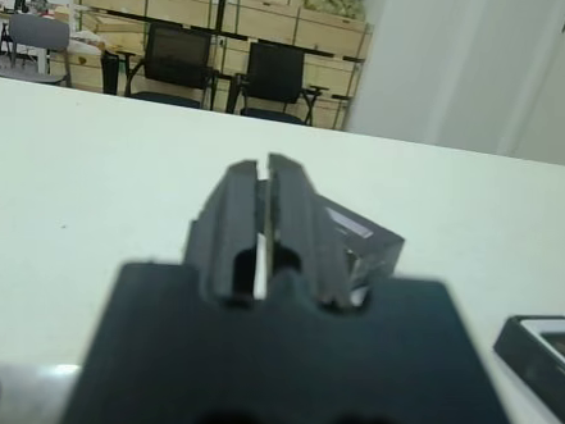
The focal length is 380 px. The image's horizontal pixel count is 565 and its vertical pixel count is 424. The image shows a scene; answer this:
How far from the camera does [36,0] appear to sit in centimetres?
270.2

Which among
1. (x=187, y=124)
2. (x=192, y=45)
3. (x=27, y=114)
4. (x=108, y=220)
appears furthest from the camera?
(x=192, y=45)

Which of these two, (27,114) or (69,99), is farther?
(69,99)

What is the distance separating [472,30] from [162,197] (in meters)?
2.911

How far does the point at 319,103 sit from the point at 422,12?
913 mm

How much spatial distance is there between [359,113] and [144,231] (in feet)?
9.034

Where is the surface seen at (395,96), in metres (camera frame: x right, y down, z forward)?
(0.812, -0.835, 2.751)

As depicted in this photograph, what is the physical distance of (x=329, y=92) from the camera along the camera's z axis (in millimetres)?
2990

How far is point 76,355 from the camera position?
14.5 centimetres

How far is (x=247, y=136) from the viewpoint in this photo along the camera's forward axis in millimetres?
561

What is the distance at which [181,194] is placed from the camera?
0.311 metres

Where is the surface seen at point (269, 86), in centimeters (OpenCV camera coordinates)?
(-9.1, -89.2, 265.1)

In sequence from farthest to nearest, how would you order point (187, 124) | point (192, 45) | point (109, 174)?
point (192, 45) → point (187, 124) → point (109, 174)

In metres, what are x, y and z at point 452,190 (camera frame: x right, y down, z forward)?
(0.214, -0.028, 0.488)

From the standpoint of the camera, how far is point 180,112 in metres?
0.635

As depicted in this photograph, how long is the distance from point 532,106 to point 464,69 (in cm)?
53.7

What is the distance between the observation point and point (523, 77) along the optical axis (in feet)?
8.612

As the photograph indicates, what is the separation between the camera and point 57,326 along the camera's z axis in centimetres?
15.6

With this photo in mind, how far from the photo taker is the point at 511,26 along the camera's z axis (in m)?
2.529

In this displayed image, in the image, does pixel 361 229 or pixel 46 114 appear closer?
pixel 361 229

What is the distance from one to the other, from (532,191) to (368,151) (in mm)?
238

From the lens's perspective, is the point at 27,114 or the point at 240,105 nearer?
the point at 27,114

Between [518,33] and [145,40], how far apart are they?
259.4cm
